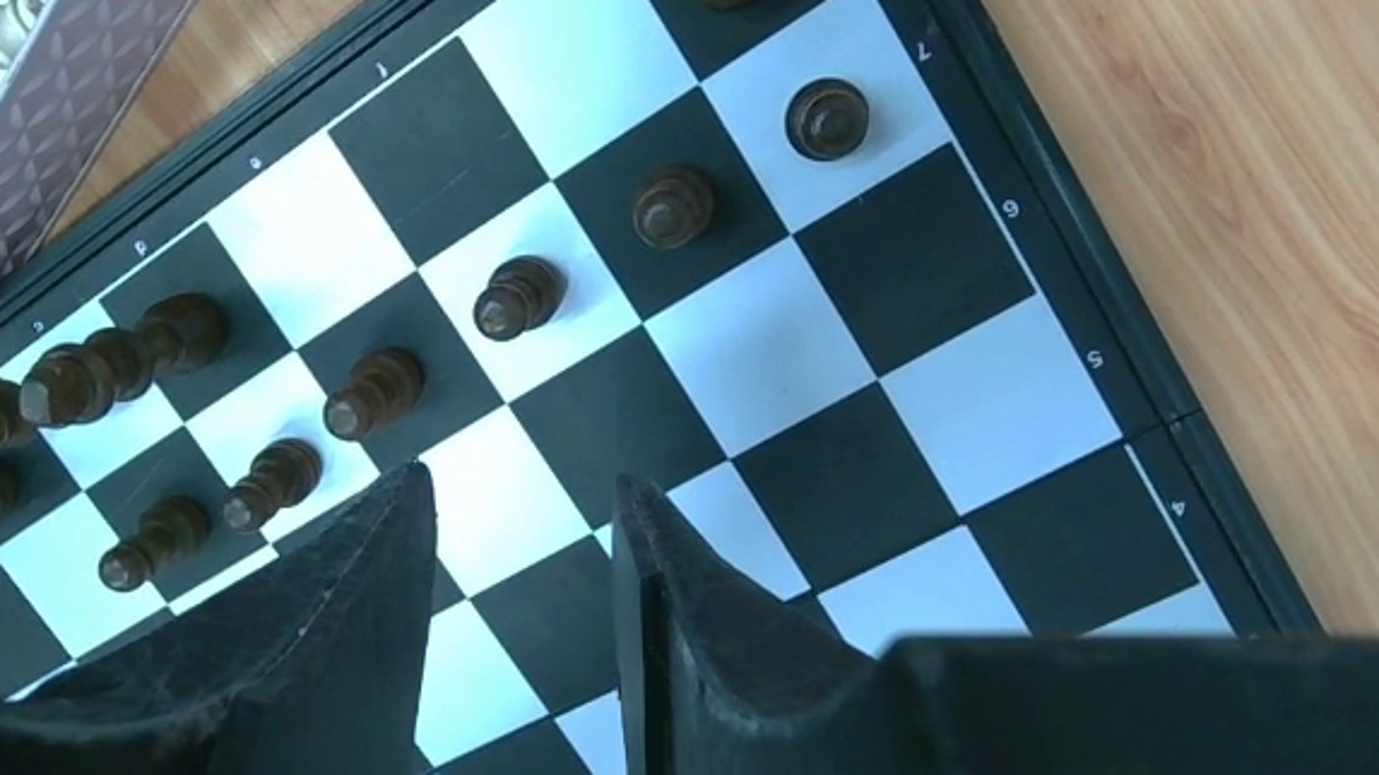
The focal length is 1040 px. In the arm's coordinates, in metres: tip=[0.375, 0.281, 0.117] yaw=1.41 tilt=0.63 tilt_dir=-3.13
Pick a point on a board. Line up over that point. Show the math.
Board: at (886, 383)
Spot straight below the gripper: (584, 359)
Offset right in the image ≈ 0.063 m
Offset up in the image ≈ -0.004 m
Image right, in the arm's axes = (cos(yaw), sin(yaw)) = (cos(1.41), sin(1.41)) = (0.160, 0.987)
Image up, in the arm's axes = (-sin(yaw), cos(yaw)) = (-0.987, 0.160)
Move = offset right × image right + offset up × image up = 0.063 × (0.160, 0.987) + (-0.004) × (-0.987, 0.160) = (0.014, 0.062) m
New position = tip + move = (0.375, 0.281) + (0.014, 0.062) = (0.389, 0.343) m
Length of the move = √(0.014² + 0.062²) = 0.064 m
Lined up before moving (within 0.02 m)? 0.064 ≥ 0.02, so no
